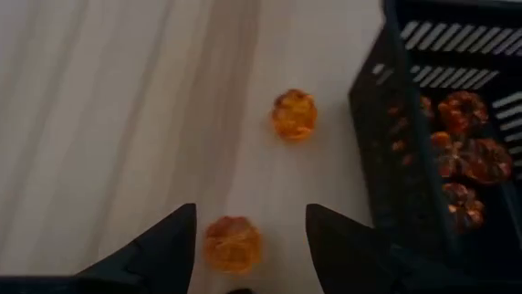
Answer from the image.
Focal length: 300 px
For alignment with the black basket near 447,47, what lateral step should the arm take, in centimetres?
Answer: Just about 9.3 cm to the right.
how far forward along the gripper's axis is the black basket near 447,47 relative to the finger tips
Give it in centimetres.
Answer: I'd say 5.5 cm.
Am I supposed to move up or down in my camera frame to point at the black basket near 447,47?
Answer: Move up in the image.
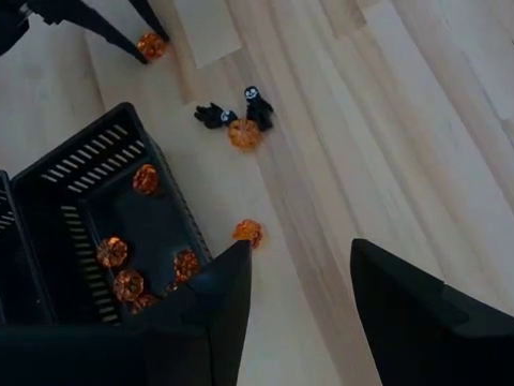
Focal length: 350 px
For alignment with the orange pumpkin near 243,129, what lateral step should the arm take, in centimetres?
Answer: Just about 2.8 cm to the left.
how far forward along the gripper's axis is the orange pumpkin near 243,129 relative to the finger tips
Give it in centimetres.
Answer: I'd say 17.2 cm.
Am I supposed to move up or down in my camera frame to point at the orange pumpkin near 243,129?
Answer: Move up in the image.
